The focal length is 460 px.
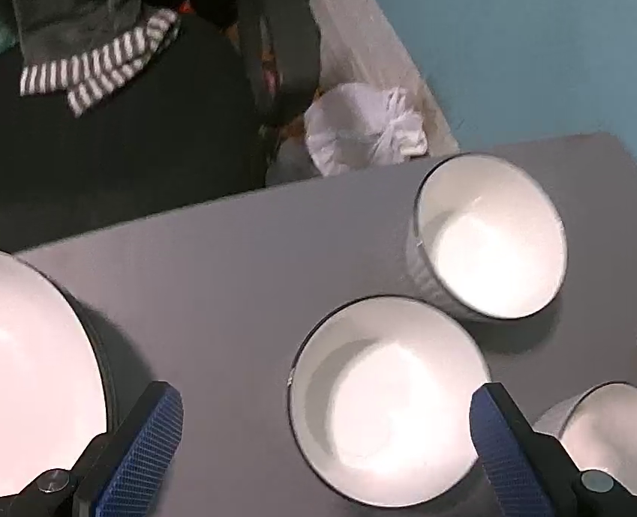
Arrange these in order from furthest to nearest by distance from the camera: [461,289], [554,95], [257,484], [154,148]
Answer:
[154,148]
[554,95]
[461,289]
[257,484]

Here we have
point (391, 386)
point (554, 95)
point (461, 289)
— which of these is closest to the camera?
point (391, 386)

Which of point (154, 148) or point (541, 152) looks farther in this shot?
point (154, 148)

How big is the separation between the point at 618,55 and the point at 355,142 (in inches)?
17.35

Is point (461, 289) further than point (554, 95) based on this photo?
No

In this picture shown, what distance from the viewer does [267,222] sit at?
0.973 feet

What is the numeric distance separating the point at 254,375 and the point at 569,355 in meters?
0.23

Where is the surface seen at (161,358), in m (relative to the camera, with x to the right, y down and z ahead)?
(-0.093, 0.059, 0.257)

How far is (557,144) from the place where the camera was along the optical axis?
1.206 feet

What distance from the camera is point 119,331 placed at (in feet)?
0.84

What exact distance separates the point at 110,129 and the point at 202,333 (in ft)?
1.30

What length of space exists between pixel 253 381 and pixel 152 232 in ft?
0.37

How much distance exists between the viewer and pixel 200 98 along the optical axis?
0.57m

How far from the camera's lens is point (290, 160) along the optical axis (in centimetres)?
77.6

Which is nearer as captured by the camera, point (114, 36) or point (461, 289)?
point (461, 289)

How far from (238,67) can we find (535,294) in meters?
0.50

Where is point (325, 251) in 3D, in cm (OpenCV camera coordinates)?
(0.4, -0.5, 29.7)

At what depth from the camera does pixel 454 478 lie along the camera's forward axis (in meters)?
0.21

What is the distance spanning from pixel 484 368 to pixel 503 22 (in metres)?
0.48

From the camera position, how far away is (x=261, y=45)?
58.9 cm

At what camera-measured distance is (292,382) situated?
0.691 feet

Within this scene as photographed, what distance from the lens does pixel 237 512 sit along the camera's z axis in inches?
9.21

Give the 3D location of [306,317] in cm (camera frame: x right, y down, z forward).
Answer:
(-0.7, 3.6, 28.0)
